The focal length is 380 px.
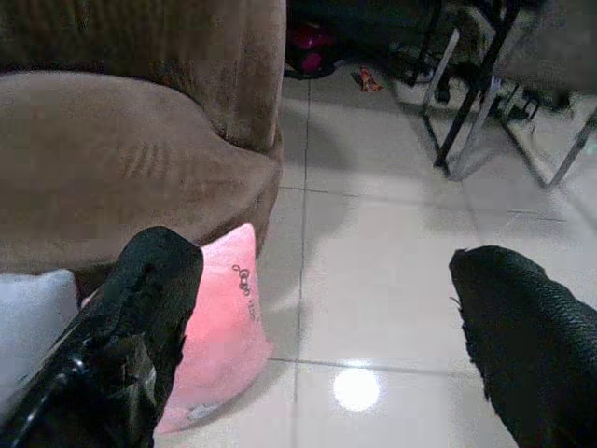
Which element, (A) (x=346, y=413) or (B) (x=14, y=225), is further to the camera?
(A) (x=346, y=413)

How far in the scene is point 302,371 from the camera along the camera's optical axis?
846 mm

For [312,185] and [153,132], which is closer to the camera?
[153,132]

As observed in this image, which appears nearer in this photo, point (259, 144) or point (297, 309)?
point (259, 144)

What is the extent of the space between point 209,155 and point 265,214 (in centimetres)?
17.3

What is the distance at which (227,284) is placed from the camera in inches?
23.16

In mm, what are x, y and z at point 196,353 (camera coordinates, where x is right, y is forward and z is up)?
(-156, 583, -205)

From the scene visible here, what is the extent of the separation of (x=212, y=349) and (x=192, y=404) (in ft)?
0.418

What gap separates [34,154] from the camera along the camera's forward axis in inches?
24.19

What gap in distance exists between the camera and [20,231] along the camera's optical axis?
0.542m

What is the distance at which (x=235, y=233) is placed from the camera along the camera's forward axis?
2.054 feet

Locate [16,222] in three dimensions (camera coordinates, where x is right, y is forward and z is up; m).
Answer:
(-0.405, 0.546, -0.003)

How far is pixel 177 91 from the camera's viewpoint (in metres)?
0.845

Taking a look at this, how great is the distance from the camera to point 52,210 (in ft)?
1.844

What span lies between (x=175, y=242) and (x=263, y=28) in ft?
2.031

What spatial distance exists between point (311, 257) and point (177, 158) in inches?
19.72

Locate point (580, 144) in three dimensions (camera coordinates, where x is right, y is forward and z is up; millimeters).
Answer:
(932, 1242, 250)

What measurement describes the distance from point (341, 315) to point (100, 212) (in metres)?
0.603

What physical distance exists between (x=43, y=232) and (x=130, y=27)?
1.587ft

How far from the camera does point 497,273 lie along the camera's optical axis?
8.5 centimetres

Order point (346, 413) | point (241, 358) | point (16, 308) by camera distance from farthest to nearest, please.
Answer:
point (346, 413) > point (241, 358) > point (16, 308)

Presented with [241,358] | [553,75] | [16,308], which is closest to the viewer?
[16,308]

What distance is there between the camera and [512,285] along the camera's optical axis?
0.260 ft
